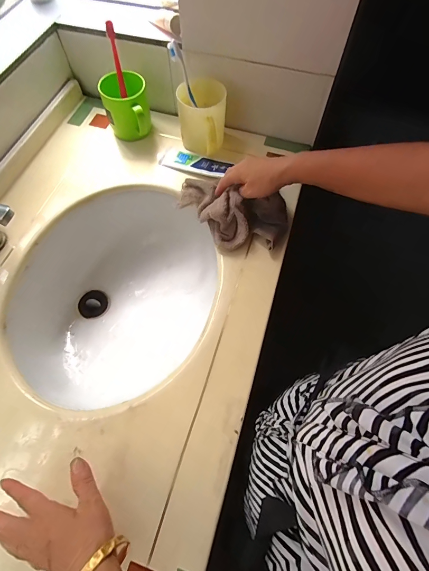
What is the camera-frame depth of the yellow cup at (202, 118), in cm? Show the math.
Opposite edges: (202, 78), (202, 156)
True size parallel to the image plane ≈ 14.8 cm
Size in the image = 156 - 78 = 78 px
Focal length ≈ 310 px
Depth = focal length · true size / size in the image = 310 · 14.8 / 78 = 58.8 cm
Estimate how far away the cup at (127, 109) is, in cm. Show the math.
Opposite edges: (123, 70), (134, 141)
True size parallel to the image plane ≈ 13.9 cm
Size in the image = √((134 - 123)² + (141 - 70)²) = 72 px
Depth = focal length · true size / size in the image = 310 · 13.9 / 72 = 59.8 cm
